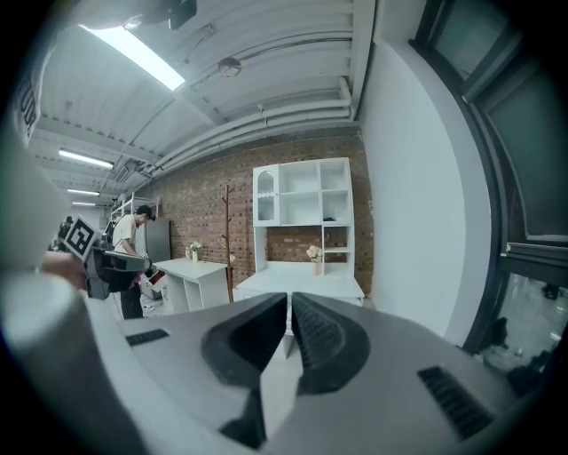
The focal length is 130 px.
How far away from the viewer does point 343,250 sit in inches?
47.91

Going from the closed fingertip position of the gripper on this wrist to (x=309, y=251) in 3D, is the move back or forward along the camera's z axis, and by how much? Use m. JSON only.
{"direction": "forward", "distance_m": 1.157}

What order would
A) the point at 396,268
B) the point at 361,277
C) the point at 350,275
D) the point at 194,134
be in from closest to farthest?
the point at 396,268 < the point at 350,275 < the point at 361,277 < the point at 194,134

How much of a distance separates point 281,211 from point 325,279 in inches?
31.61

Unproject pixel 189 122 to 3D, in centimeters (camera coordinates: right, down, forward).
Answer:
(-156.3, -168.6, 152.5)

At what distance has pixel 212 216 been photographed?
1944 millimetres

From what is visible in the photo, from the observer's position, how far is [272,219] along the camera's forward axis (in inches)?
53.68

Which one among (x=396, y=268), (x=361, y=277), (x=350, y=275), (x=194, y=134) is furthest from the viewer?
(x=194, y=134)

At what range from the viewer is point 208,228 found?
1968 millimetres

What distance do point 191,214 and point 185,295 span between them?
1.368 metres

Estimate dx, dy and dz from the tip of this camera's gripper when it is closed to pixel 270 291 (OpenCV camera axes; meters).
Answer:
(-0.127, 0.445, 0.886)

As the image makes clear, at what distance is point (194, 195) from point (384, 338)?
2695 millimetres

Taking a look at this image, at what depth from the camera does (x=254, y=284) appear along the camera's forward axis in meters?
1.103

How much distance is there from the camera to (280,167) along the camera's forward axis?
135.7 cm

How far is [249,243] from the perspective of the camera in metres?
1.776

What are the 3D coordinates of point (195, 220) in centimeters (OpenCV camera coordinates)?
(-157.6, -11.8, 204.6)

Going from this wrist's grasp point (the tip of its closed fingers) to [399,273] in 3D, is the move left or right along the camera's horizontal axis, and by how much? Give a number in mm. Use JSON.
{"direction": "right", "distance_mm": 870}

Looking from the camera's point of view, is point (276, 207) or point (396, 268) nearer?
point (396, 268)

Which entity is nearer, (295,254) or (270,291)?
(270,291)

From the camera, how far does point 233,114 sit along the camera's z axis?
1.593 metres

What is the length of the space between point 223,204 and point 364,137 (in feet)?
7.057

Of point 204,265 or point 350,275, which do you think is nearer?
point 350,275

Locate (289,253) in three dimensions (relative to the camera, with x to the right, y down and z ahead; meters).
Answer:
(0.030, 0.322, 1.637)

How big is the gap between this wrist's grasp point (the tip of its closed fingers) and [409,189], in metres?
1.048

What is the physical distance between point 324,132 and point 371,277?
1.937 m

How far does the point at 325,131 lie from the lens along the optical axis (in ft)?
5.033

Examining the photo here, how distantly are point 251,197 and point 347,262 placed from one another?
1.442 metres
